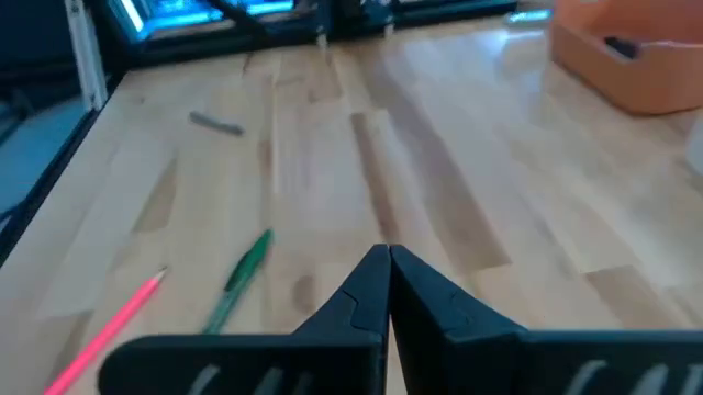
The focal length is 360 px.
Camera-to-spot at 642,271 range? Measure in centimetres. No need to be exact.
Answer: ~25 centimeters.
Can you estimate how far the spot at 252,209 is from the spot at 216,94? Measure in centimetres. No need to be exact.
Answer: ~23 centimeters.
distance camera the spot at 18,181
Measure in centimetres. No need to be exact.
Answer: ~37 centimeters.
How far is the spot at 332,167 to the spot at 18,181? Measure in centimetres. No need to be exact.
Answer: ~33 centimeters.
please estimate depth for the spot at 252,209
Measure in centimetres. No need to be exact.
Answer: ~31 centimeters.
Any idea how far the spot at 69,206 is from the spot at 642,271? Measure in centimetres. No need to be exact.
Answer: ~48 centimeters.
